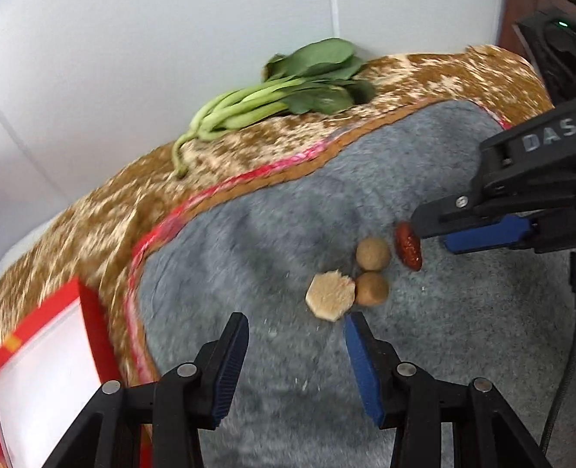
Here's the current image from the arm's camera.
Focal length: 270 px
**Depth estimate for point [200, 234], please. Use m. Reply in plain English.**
Along the camera's viewing axis, point [200, 234] is 0.181 m out.

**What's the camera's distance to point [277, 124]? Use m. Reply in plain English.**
From the lens, point [277, 124] is about 0.265 m away.

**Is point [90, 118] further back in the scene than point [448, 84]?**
no

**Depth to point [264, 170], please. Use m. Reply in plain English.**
The camera is separated from point [264, 170] by 0.215 m.

